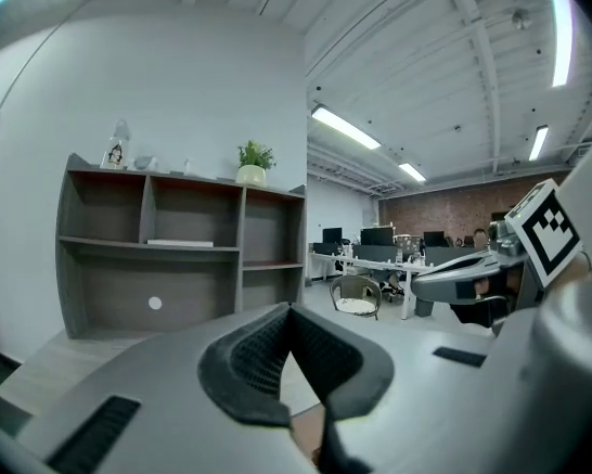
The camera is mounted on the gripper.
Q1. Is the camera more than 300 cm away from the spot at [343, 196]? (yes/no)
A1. yes

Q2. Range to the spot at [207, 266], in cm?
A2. 56.0 cm

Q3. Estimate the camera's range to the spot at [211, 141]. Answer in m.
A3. 0.547 m

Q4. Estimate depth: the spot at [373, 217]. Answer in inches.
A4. 204.4 in

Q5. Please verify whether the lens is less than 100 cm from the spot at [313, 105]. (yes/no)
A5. no

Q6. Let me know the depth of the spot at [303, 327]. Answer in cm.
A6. 9.4 cm

